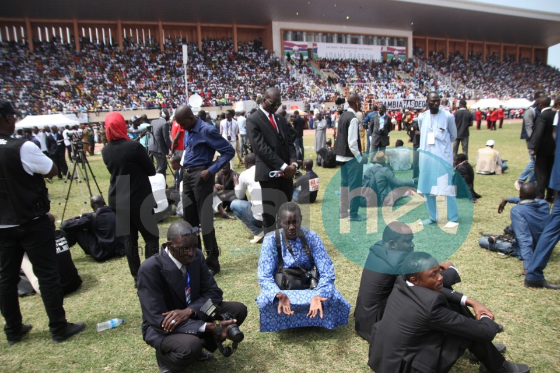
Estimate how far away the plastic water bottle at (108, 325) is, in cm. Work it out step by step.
Endpoints: (96, 328), (124, 320)
True size ≈ 25.3 cm
Size in pixels = √((124 - 96)² + (328 - 320)²) = 29 px
Focal length ≈ 380 px
Distance from the camera = focal length × true size / size in pixels = 380 × 25.3 / 29 = 331.5 cm
